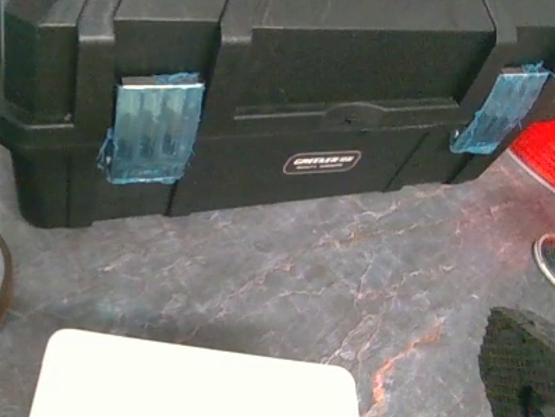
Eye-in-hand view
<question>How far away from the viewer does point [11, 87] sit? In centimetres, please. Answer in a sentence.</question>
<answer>Point [11, 87] sits 25.7 cm from the camera.</answer>
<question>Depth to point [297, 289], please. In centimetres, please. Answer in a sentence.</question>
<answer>Point [297, 289] is at a depth of 38.5 cm.</answer>
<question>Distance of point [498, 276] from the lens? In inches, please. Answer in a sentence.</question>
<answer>Point [498, 276] lies at roughly 17.6 in from the camera.</answer>
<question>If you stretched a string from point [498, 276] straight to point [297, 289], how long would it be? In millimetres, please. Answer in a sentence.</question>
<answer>Point [498, 276] and point [297, 289] sit about 171 mm from each other.</answer>
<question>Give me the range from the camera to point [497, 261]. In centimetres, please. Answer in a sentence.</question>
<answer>The z-distance from the camera to point [497, 261] is 45.7 cm.</answer>
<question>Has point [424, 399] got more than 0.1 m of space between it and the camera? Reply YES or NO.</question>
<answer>YES.</answer>
